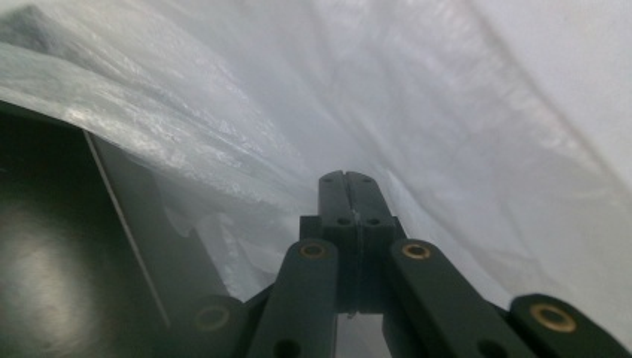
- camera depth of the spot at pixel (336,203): 0.091 m
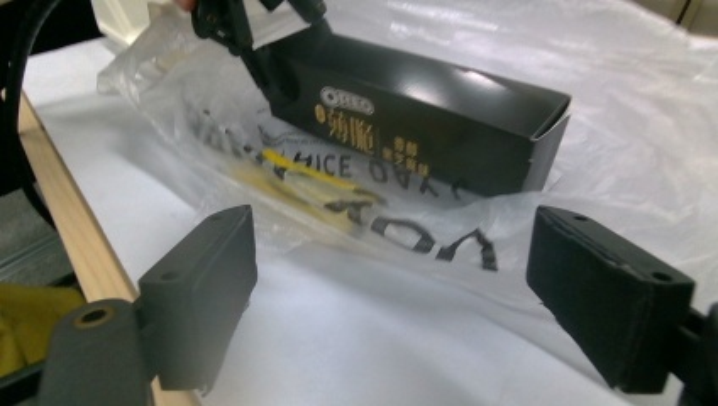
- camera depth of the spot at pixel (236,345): 0.160 m
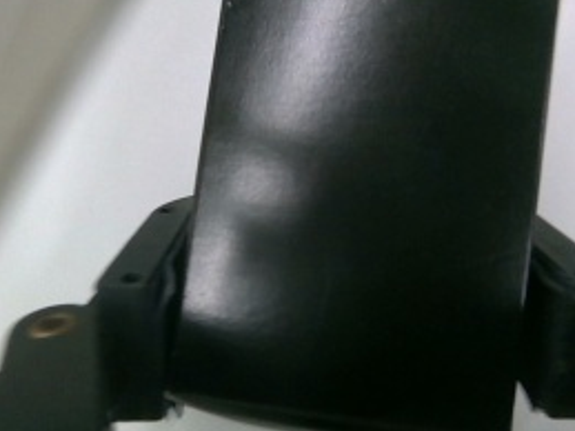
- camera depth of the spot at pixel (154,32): 0.125 m
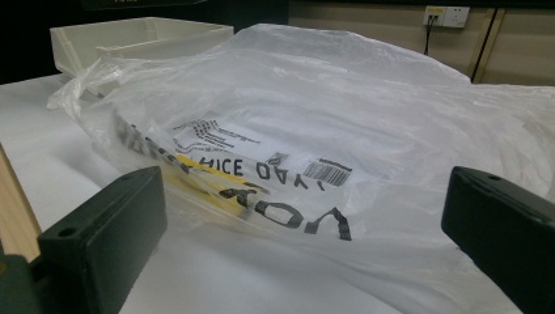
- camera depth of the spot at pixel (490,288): 0.147 m
